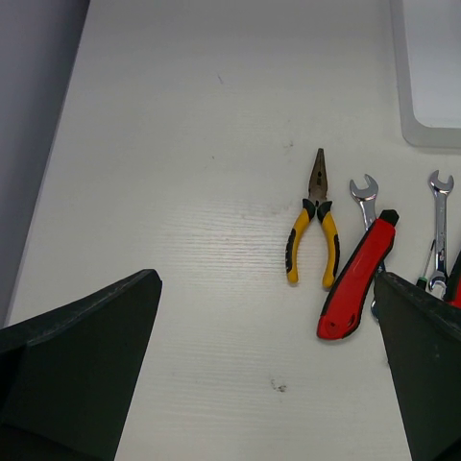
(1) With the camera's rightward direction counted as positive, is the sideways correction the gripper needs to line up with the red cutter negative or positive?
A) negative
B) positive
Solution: B)
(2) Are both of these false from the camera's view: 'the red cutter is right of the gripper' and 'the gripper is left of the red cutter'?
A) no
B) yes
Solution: A)
